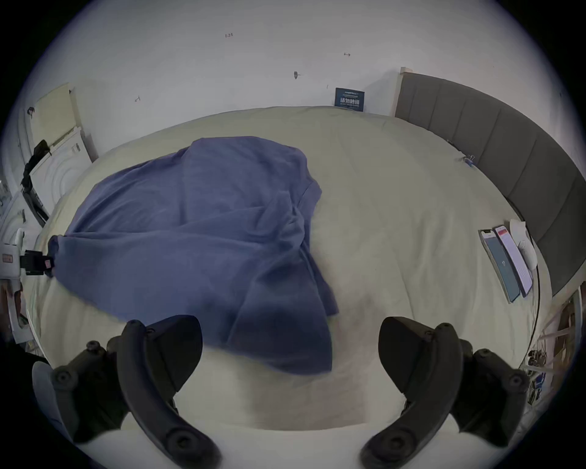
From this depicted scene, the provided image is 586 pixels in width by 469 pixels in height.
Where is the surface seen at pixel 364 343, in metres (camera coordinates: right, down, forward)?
(0.058, 0.089, 0.116)

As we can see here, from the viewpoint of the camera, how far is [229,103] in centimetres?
72.3

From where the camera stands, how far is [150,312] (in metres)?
0.147

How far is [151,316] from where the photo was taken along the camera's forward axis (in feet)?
0.475

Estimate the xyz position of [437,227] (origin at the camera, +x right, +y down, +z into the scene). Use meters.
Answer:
(0.204, -0.011, 0.189)

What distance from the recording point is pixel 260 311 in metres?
0.160

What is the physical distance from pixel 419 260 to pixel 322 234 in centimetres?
11.7

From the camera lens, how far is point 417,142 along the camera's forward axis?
0.390 meters

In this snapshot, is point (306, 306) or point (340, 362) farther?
point (306, 306)

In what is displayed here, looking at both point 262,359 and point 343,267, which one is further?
point 343,267

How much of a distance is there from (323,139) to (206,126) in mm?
469

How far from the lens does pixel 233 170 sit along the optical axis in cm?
22.3

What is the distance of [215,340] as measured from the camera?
0.468 ft

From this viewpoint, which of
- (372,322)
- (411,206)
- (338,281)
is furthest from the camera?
(411,206)

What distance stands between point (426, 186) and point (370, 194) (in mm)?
136

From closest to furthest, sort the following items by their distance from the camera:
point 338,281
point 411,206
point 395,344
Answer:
point 395,344 < point 338,281 < point 411,206

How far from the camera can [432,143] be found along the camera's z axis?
0.392 metres

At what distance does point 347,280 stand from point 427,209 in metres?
0.182

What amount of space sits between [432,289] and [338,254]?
0.113 metres

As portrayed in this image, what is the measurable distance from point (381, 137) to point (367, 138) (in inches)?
2.19

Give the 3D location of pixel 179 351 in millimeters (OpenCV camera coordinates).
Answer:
(-68, 70, 74)

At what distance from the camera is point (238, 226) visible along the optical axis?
20.2 centimetres

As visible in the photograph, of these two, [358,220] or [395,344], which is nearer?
[395,344]
